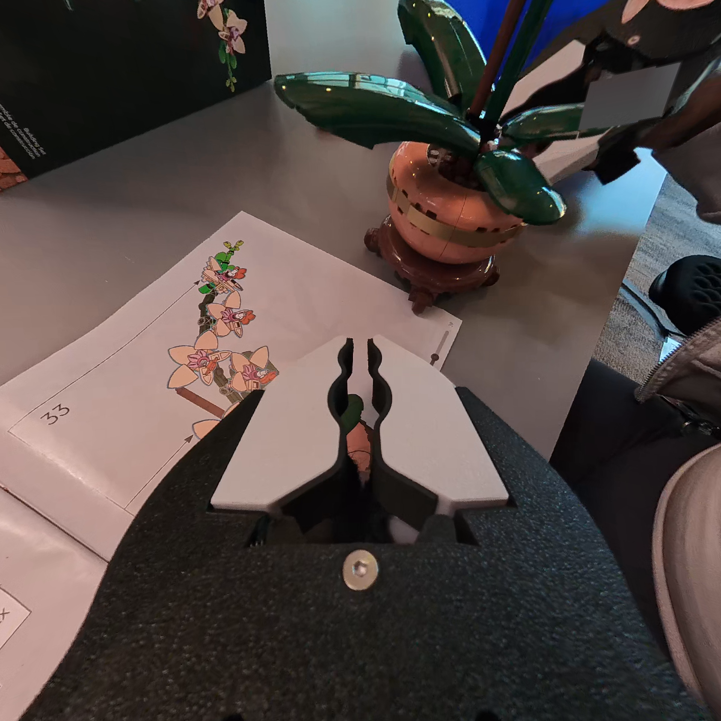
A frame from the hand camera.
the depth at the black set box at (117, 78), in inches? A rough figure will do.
The depth is 8 inches.

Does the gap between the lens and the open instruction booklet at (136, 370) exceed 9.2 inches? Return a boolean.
false

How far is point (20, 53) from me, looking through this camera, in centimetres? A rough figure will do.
Depth: 17 centimetres.

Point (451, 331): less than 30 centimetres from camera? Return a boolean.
true

